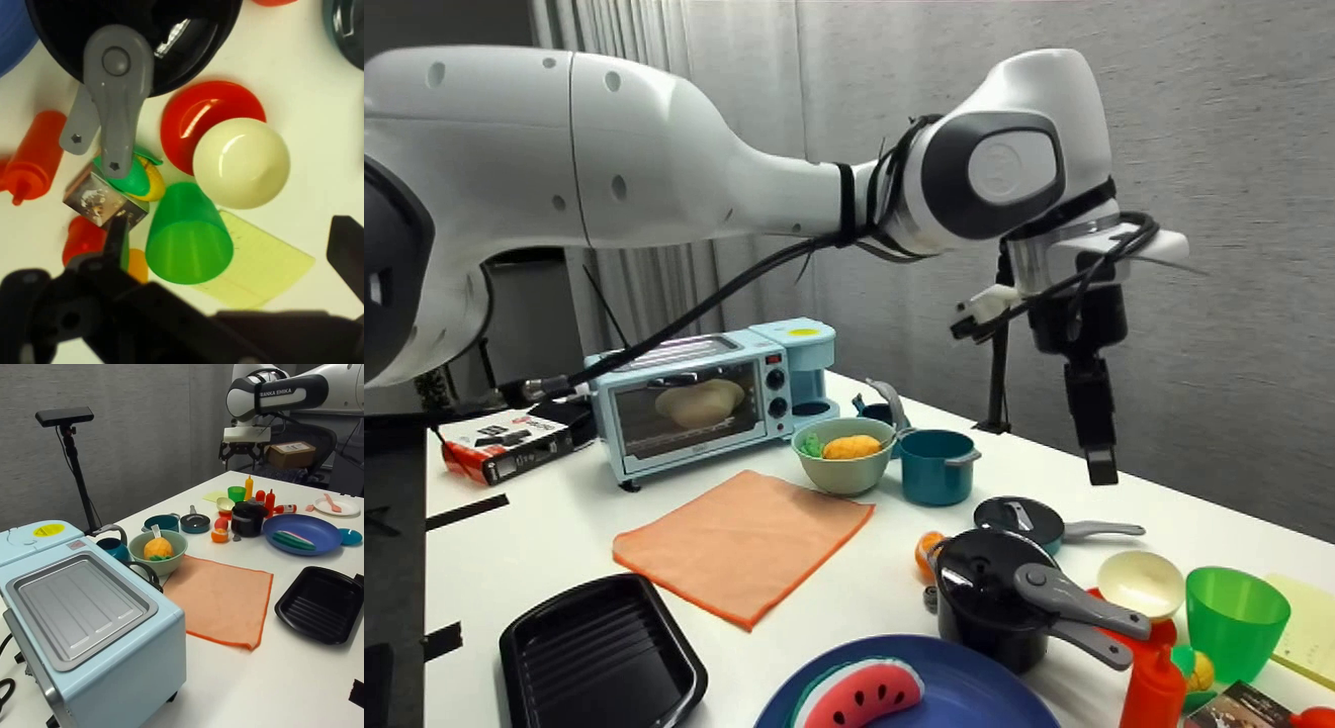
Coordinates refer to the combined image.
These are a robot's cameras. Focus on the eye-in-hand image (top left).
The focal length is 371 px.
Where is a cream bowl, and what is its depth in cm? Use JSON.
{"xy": [242, 162], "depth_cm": 33.5}
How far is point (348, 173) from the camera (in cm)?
37.6
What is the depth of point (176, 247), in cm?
34.6
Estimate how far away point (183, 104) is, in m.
0.327
